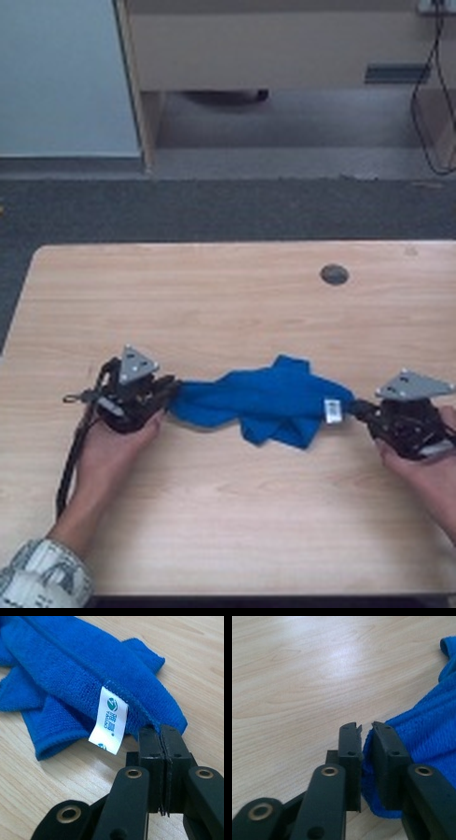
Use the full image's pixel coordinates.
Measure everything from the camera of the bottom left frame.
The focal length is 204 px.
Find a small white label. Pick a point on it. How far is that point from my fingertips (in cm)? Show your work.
Where the fingertips would meet: pixel (154, 739), depth ≈ 11.2 cm
Small white label: pixel (109, 719), depth ≈ 11.1 cm
Forward = object depth - fingertip depth = 11.1 - 11.2 = -0.1 cm
Right of the fingertips ≈ -2.5 cm
Down from the fingertips ≈ -1.1 cm
Straight-line distance = √(forward² + right² + down²) = √((-0.1)² + (-2.5)² + (-1.1)²) = 2.7 cm
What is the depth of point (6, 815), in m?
0.129
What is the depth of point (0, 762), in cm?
14.9
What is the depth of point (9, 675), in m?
0.176
